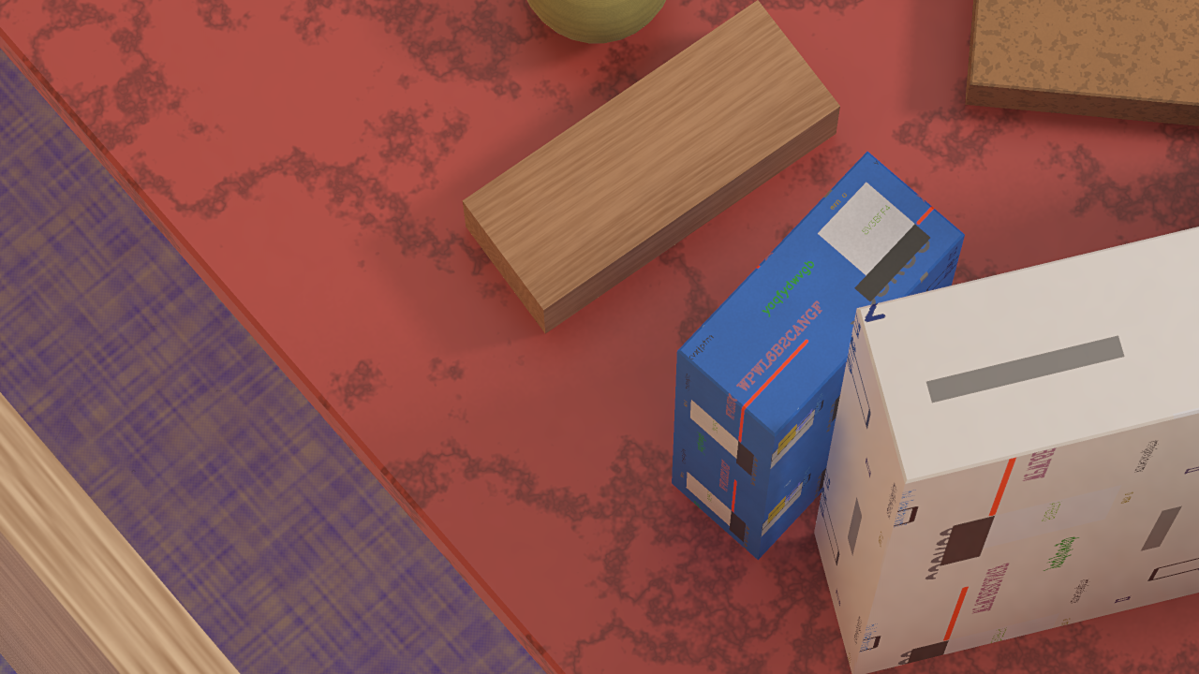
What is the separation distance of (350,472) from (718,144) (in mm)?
768

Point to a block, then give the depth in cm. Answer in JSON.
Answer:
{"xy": [651, 166], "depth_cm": 146.3}

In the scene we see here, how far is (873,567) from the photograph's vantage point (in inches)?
51.08

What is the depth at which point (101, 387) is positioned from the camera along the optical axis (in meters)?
2.213

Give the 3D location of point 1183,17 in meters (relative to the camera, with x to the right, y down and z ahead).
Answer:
(0.212, -0.116, 1.485)

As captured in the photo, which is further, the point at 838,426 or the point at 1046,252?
the point at 1046,252

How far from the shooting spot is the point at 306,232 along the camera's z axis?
1.489 metres

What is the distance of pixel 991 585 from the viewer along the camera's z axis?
4.409ft

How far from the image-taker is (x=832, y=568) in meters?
1.424

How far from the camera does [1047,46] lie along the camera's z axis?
1.482 metres

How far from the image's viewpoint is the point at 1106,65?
1.480 metres

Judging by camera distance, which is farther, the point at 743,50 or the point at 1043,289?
the point at 743,50

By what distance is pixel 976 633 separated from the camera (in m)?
1.420

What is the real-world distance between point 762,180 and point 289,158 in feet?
0.567

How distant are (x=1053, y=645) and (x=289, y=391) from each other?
0.837m

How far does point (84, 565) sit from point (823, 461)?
53.8cm

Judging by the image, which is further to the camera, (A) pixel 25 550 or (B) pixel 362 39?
(B) pixel 362 39

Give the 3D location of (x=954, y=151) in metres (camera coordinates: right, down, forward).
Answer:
(0.130, -0.068, 1.496)
